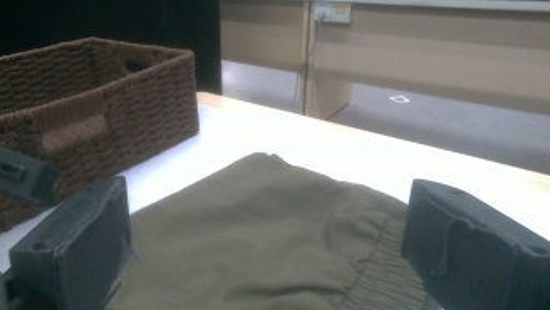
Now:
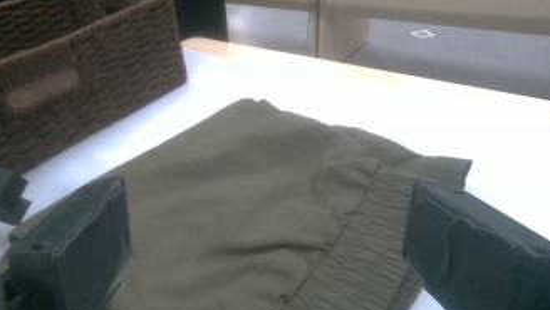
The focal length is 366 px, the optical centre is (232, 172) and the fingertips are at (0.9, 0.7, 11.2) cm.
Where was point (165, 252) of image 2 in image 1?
[193, 291]
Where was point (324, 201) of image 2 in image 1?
[338, 249]
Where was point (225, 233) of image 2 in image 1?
[250, 275]
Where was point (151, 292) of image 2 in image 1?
out of view
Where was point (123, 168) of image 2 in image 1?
[147, 210]
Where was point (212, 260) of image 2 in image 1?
[239, 299]
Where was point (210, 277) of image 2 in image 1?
out of view
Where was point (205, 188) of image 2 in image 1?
[227, 233]
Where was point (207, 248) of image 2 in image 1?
[233, 289]
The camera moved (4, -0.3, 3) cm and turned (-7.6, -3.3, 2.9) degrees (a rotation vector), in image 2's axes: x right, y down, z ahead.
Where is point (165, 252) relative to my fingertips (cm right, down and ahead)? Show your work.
Same point in image 1: (193, 291)
Lens distortion: small
Without the rotation = (193, 291) rotated by (7.6, 3.3, -2.9) degrees = (220, 240)
Shift in x = 220 - 165 = 55 px
Pixels from centre = 220 - 232 = -12 px
Depth = (focal length × move right - pixels from centre × move ahead) / shift = (366 × 4 - (-12) × 3) / 55 = (1464 - (-36)) / 55 = 1500 / 55 = 27.3 cm
Right of the camera = (x - centre x) × depth / focal length = (165 - 232) × 27.3 / 366 = -5.0 cm
Down from the camera = (y - centre y) × depth / focal length = (252 - 172) × 27.3 / 366 = 6.0 cm
From the fingertips = (right, down, depth) - fingertips = (-5.0, 6.0, 27.3) - (0.9, 0.7, 11.2) = (-5.9, 5.3, 16.1) cm
Would the fingertips close on that exact spot? no
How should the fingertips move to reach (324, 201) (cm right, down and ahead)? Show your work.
Same point in image 1: (338, 249)
Lens distortion: small
Without the rotation = (338, 249) rotated by (7.6, 3.3, -2.9) degrees = (362, 194)
Shift in x = 362 - 324 = 38 px
Pixels from centre = 362 - 232 = 130 px
Depth = (focal length × move right - pixels from centre × move ahead) / shift = (366 × 4 - 130 × 3) / 38 = (1464 - 390) / 38 = 1074 / 38 = 28.3 cm
Right of the camera = (x - centre x) × depth / focal length = (324 - 232) × 28.3 / 366 = 7.1 cm
Down from the camera = (y - centre y) × depth / focal length = (201 - 172) × 28.3 / 366 = 2.2 cm
From the fingertips = (right, down, depth) - fingertips = (7.1, 2.2, 28.3) - (0.9, 0.7, 11.2) = (6.2, 1.5, 17.1) cm
Would the fingertips close on that exact spot? no
